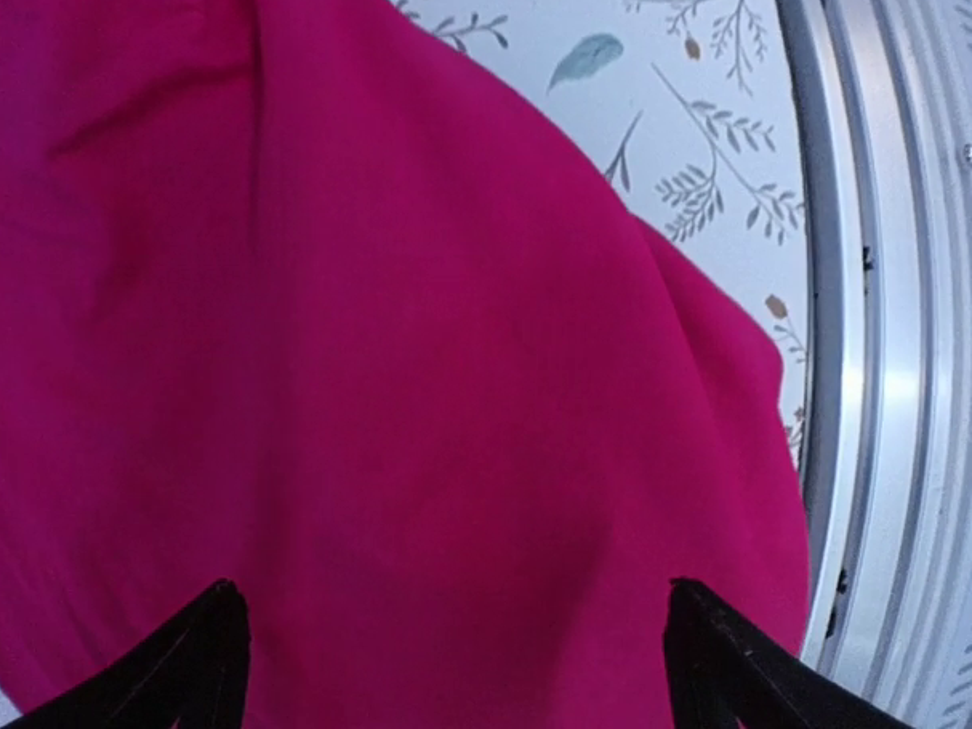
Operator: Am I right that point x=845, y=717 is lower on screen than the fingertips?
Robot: Yes.
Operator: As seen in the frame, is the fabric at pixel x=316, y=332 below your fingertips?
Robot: No.
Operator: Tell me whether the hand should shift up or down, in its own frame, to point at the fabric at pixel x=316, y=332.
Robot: Up.
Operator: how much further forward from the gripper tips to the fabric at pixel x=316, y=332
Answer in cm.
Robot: 6.2 cm.
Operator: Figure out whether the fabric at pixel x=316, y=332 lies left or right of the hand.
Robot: Left.
